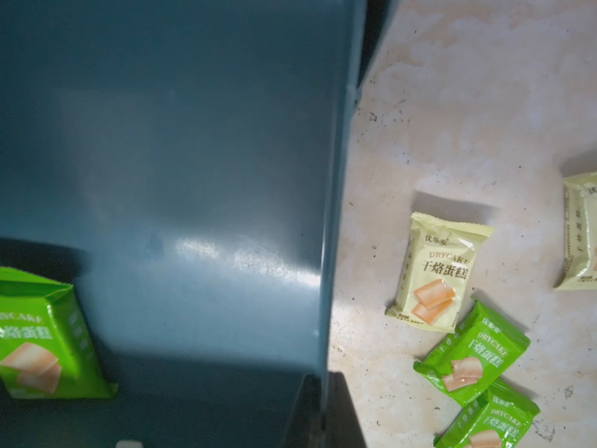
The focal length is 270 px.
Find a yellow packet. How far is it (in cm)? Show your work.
Location: (444, 244)
Endpoints: (424, 329), (452, 222)
Span in pixels = √((452 - 424)² + (329 - 222)²) = 111 px
Physical span ≈ 7.9 cm
Depth = focal length × physical span / span in pixels = 270 × 7.9 / 111 = 19.2 cm
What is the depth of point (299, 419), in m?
0.070
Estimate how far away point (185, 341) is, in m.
0.146
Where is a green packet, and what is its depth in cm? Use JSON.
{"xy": [22, 308], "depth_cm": 12.6}
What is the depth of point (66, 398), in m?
0.144
